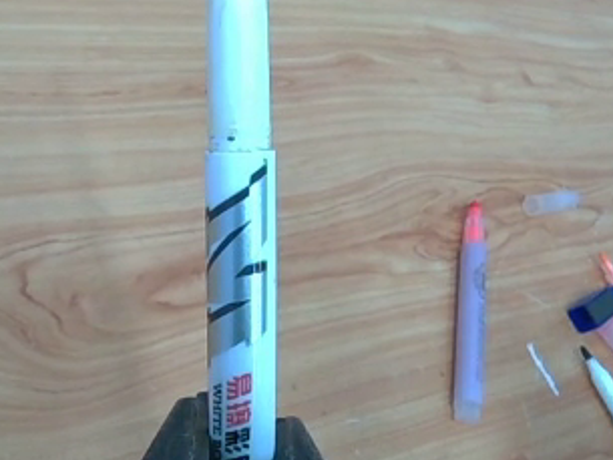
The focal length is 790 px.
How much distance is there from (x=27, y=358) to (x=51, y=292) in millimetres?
24

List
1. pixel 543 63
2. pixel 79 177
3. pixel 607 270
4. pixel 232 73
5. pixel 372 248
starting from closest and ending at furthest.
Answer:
1. pixel 232 73
2. pixel 79 177
3. pixel 372 248
4. pixel 607 270
5. pixel 543 63

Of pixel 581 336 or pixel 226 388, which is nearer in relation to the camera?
pixel 226 388

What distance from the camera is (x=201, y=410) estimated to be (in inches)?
5.49

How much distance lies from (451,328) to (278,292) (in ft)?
0.27

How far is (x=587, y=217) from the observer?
415 millimetres

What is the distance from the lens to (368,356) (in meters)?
0.31

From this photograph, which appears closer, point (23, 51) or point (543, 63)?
point (23, 51)

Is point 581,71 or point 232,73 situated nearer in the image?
point 232,73

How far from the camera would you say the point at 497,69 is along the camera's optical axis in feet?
1.41

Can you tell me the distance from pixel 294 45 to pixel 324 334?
0.442 ft

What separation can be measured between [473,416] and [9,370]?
0.591 feet

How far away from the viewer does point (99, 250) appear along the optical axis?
267 mm

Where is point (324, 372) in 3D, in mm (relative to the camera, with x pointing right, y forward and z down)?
(7, 293, 54)

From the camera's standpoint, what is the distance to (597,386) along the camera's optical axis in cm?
36.1

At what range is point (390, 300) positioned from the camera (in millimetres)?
324

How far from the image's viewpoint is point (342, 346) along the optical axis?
0.30m

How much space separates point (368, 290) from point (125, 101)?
0.12m

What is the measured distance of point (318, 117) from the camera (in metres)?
0.35

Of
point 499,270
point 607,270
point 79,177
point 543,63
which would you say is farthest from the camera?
point 543,63

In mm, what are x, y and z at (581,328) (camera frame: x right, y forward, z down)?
(128, 374, 47)

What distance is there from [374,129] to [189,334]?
5.54 inches

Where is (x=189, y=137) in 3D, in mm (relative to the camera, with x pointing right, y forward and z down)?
(-45, 308, -35)
